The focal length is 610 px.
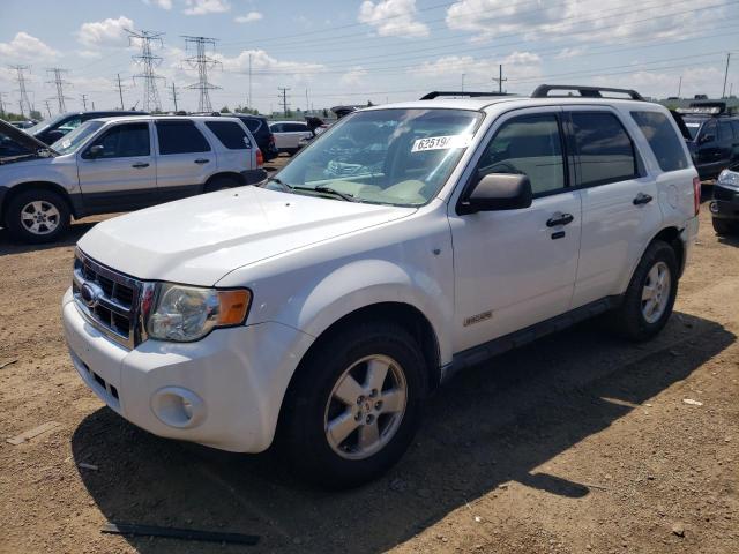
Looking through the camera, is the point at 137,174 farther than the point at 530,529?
Yes

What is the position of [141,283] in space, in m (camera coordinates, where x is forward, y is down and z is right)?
(2.66, 0.03, -0.99)

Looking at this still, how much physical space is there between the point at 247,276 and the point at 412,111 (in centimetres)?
197

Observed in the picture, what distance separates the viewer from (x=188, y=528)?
2768 millimetres

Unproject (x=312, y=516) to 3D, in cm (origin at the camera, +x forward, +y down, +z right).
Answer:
(285, 111, -27)

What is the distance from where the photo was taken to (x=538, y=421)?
12.3ft

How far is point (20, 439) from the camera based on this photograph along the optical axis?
3.51 m

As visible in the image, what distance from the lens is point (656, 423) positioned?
12.3ft

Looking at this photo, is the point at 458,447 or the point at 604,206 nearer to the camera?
the point at 458,447

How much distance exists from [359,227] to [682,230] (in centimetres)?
326

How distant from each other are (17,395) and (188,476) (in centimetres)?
168

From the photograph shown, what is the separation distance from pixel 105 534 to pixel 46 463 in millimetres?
786

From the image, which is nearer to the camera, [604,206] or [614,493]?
[614,493]

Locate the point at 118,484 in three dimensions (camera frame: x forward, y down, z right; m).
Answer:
(3.09, 1.04, -1.26)

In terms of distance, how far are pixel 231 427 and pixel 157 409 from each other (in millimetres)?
323

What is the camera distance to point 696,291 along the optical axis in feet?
21.5

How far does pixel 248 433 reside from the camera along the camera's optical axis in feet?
8.50

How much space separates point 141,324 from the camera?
2.63 meters

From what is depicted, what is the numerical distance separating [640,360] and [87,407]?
395 cm

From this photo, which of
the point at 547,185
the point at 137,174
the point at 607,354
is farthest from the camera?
the point at 137,174

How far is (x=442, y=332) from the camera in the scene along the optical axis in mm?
3264

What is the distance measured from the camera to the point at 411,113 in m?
3.98

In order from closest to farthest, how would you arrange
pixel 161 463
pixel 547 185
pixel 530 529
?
1. pixel 530 529
2. pixel 161 463
3. pixel 547 185
